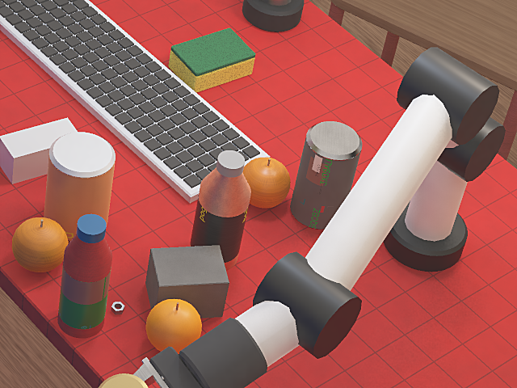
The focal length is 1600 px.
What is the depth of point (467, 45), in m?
2.89
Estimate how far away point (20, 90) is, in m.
2.02
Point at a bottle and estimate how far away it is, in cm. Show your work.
Position in the image: (85, 279)
Edge pixels: (62, 273), (109, 278)
Size in the image = sqrt((109 - 62)**2 + (278 - 273)**2) = 47 px
Actual size ~ 4.9 cm
Depth = focal length * actual size / size in the image = 1600 * 4.9 / 47 = 166.8 cm
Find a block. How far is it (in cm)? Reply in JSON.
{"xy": [31, 149], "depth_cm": 188.0}
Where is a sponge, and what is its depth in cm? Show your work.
Position in the image: (212, 60)
Edge pixels: (174, 72), (249, 47)
Size in the image = sqrt((249 - 174)**2 + (72 - 47)**2) = 79 px
Actual size ~ 10.4 cm
Depth = focal length * actual size / size in the image = 1600 * 10.4 / 79 = 210.6 cm
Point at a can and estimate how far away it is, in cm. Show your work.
Position in the image: (325, 173)
Edge pixels: (312, 228), (338, 122)
Size in the image = sqrt((338 - 312)**2 + (228 - 122)**2) = 109 px
Actual size ~ 13.3 cm
Depth = focal length * actual size / size in the image = 1600 * 13.3 / 109 = 195.2 cm
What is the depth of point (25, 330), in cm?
285.9
